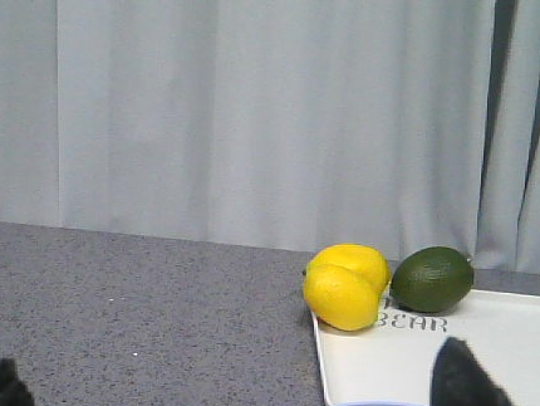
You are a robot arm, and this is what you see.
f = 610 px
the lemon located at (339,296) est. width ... 2 inches
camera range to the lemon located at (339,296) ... 23 inches
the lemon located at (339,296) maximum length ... 3 inches
